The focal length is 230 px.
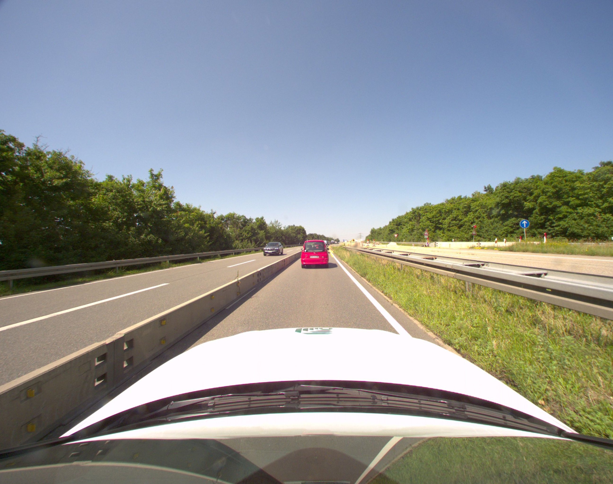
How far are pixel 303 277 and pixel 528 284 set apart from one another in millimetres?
7747

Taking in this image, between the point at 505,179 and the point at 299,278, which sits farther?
the point at 505,179

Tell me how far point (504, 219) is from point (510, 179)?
5.92 meters

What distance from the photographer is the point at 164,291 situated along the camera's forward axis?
739 cm

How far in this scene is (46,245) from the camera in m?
10.4

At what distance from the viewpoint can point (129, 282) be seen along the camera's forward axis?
31.5 feet

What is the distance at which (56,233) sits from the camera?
10.8 metres

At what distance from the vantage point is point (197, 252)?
21086 mm

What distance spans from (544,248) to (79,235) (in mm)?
28021

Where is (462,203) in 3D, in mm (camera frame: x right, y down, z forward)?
(32063, -7753, 48584)

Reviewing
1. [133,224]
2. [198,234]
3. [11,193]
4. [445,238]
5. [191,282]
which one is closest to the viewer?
[191,282]

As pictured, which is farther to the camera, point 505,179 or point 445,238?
point 445,238

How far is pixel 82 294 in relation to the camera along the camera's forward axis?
7.32 m

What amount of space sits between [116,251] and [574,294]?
60.8 ft

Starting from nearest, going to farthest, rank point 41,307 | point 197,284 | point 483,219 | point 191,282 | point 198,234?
1. point 41,307
2. point 197,284
3. point 191,282
4. point 198,234
5. point 483,219

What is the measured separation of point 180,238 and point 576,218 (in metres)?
42.7

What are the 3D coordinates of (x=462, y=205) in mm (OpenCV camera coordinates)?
(30957, -6977, 46861)

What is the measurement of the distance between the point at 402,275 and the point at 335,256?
16737 mm

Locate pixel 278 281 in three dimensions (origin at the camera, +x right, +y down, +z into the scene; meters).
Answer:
(-1.29, 1.62, 9.15)

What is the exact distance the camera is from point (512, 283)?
134 inches

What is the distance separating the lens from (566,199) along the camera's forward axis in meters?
27.6

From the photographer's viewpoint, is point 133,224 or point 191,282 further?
point 133,224

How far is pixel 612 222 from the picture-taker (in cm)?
2419
